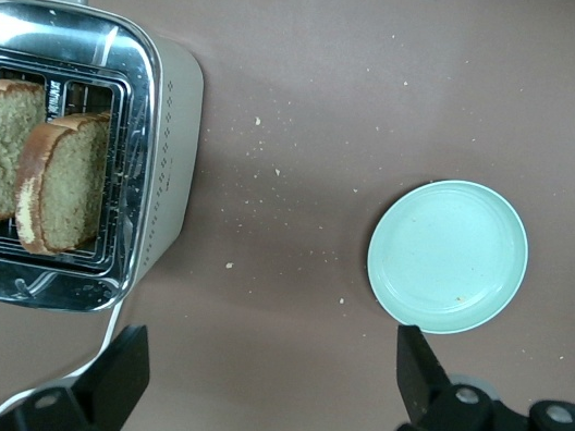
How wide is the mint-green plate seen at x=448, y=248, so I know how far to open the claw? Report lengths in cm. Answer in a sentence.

The estimated width of the mint-green plate seen at x=448, y=248 is 19.9 centimetres.

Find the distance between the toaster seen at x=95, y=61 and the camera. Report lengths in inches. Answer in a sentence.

The estimated depth of the toaster seen at x=95, y=61 from the camera is 12.4 inches.

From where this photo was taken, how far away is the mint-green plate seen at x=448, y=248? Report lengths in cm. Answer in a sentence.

The mint-green plate seen at x=448, y=248 lies at roughly 53.2 centimetres from the camera.

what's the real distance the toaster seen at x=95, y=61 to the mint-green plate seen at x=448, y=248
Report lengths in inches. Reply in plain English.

Straight-line distance, the toaster seen at x=95, y=61 to the mint-green plate seen at x=448, y=248: 17.4 inches.

